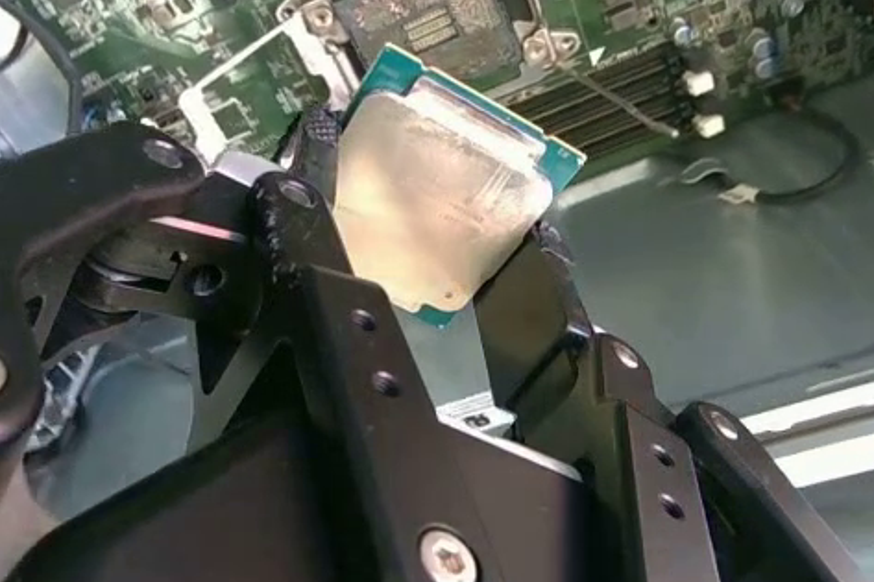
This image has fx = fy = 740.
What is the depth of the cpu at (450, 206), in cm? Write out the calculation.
Physical span ~ 4.2 cm
Edge pixels: (338, 140), (518, 246)
Apparent span = sqrt((518 - 338)**2 + (246 - 140)**2) = 209 px
Depth = focal length * physical span / apparent span = 740 * 4.2 / 209 = 14.9 cm
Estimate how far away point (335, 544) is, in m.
0.066
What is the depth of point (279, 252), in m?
0.098
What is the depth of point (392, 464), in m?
0.068
